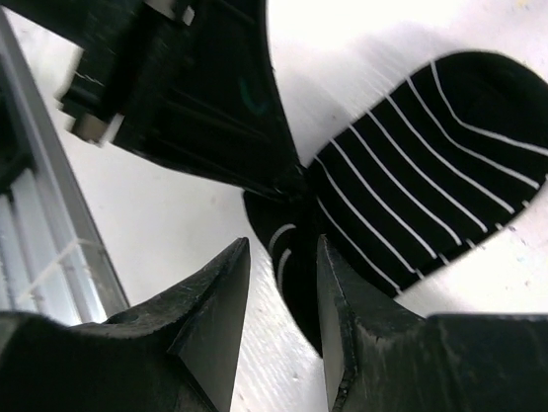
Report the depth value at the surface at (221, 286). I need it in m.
Roughly 0.105 meters.

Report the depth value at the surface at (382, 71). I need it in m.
Roughly 0.200 meters.

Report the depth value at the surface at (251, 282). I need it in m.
Roughly 0.196 meters.

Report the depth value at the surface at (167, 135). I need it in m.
Roughly 0.153 meters.

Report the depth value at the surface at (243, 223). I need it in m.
Roughly 0.209 meters.

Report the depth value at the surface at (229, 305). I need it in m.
Roughly 0.117 meters.

